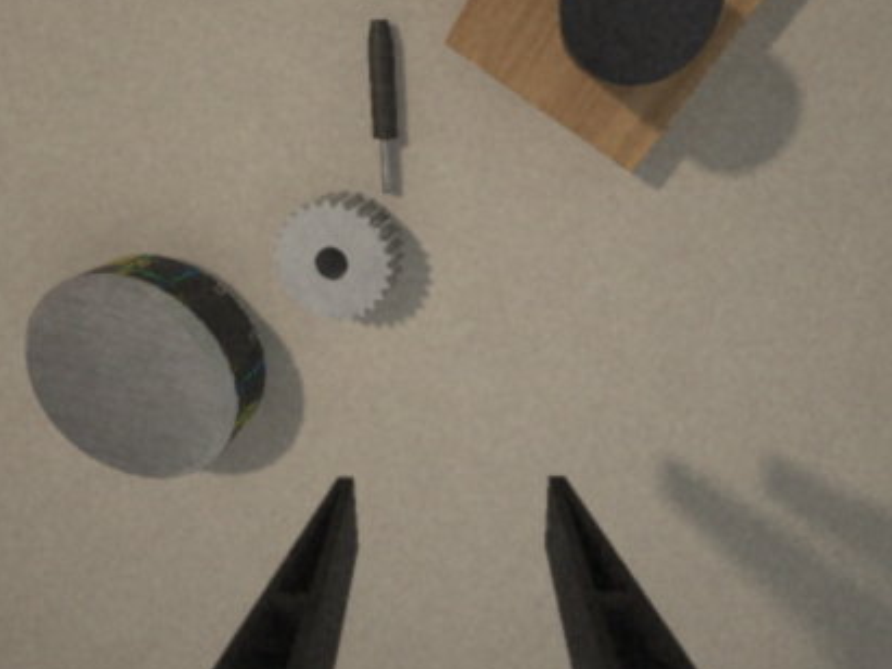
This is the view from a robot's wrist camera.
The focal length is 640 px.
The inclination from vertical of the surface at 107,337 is 90°.
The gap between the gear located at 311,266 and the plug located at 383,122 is 0.5 cm.
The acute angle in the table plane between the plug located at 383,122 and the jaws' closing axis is 90°.
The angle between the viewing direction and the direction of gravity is 24°.
